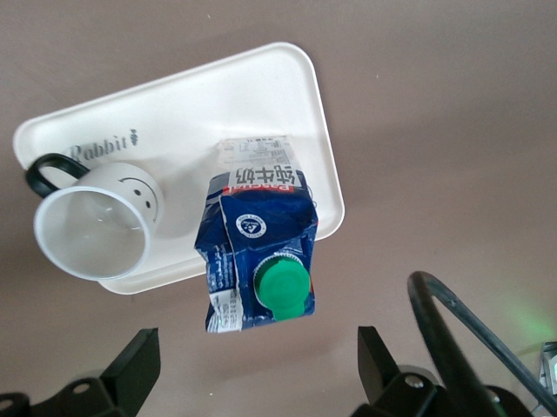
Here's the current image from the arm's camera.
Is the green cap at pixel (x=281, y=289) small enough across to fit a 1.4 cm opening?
No
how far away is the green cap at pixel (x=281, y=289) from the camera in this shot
Looks like 18.0 cm.
